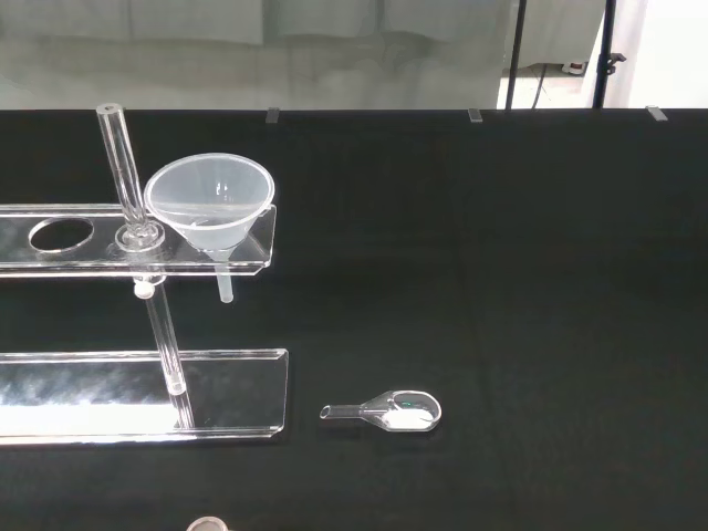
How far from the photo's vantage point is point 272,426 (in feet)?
1.958

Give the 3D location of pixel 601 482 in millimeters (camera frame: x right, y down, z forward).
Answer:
(201, 179, 562)

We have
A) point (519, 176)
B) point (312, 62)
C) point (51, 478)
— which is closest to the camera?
point (51, 478)

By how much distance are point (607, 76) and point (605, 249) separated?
0.745 metres

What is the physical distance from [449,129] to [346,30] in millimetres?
313

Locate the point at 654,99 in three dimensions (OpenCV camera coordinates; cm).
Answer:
(58.8, -33.3, 135.1)

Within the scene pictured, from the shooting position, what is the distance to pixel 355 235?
32.08 inches

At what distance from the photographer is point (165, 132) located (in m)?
0.995

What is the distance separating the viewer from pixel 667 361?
66.7cm

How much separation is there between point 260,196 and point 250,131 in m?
0.530

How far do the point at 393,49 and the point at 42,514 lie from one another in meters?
0.952

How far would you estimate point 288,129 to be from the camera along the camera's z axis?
1007mm

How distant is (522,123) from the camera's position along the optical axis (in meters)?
1.035

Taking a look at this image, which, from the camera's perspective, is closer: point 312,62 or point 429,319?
point 429,319

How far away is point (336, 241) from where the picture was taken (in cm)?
80.3

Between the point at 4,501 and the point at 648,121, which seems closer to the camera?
the point at 4,501

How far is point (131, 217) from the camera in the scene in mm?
496
